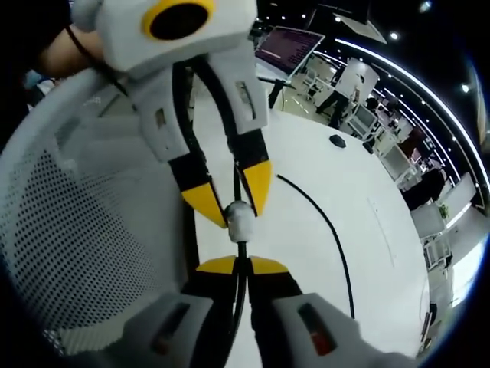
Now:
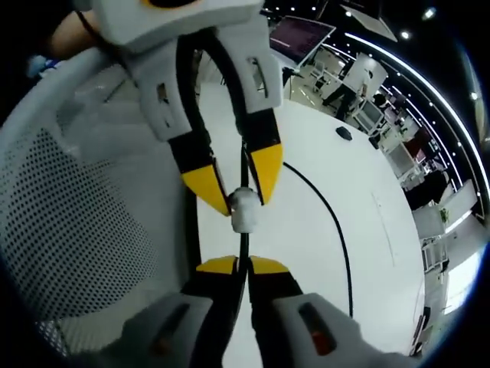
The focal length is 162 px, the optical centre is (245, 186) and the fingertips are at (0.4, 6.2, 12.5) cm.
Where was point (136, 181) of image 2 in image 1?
[135, 194]
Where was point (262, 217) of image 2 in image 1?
[258, 225]
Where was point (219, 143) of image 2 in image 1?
[213, 157]
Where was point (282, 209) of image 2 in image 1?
[276, 217]
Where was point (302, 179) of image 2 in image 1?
[294, 188]
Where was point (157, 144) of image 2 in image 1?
[154, 159]
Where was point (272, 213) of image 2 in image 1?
[267, 222]
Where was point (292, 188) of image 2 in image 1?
[285, 198]
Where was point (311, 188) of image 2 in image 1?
[305, 196]
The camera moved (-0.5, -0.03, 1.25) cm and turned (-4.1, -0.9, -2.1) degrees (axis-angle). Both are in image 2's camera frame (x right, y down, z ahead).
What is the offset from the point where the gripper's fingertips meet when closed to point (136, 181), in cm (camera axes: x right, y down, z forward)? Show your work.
Match in image 1: (135, 194)
Lens distortion: too large to triangulate
Depth ≈ 21.5 cm
Right of the camera ≈ -17.2 cm
Down from the camera ≈ -0.8 cm
Offset = (right, down, depth) - fingertips = (-17.2, -0.8, 21.5) - (0.4, 6.2, 12.5) = (-17.6, -7.0, 9.0) cm
Between the fingers? no
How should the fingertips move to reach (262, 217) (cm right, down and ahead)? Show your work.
Match in image 1: (258, 225)
Lens distortion: small
Without the rotation = (258, 225) rotated by (4.1, 0.9, 2.1) degrees = (259, 213)
Shift in y = 213 - 217 = -4 px, too small to triangulate
Depth ≈ 26.3 cm
Right of the camera ≈ 2.9 cm
Down from the camera ≈ 5.1 cm
Offset = (right, down, depth) - fingertips = (2.9, 5.1, 26.3) - (0.4, 6.2, 12.5) = (2.5, -1.1, 13.8) cm
Between the fingers? no
